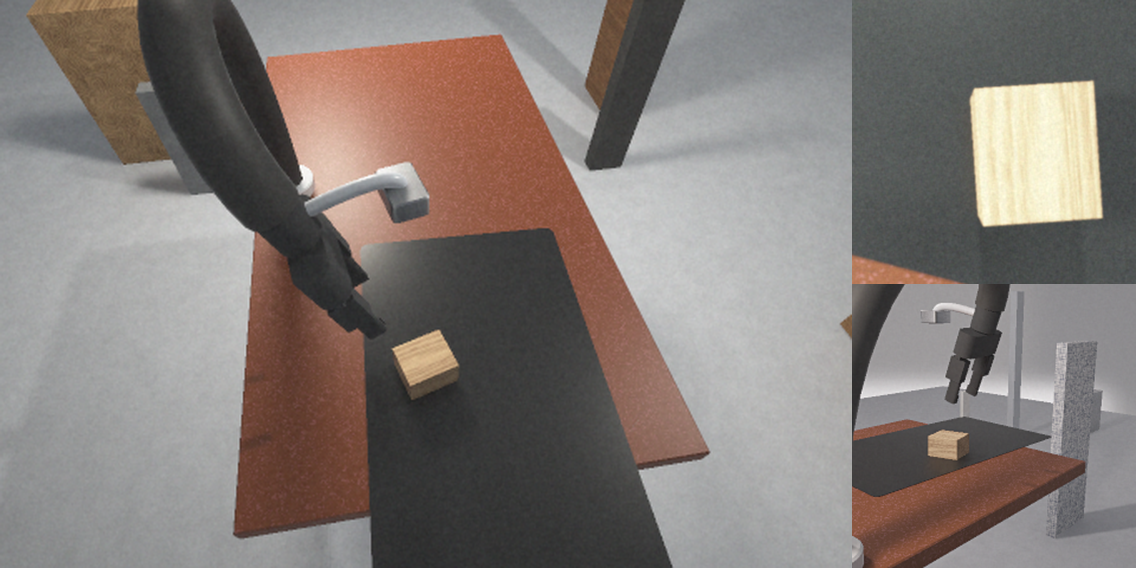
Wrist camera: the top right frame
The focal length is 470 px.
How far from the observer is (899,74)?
0.889 feet

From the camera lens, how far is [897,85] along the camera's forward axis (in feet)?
0.889

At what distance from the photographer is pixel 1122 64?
28.4 centimetres

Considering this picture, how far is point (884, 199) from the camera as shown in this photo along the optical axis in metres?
0.268
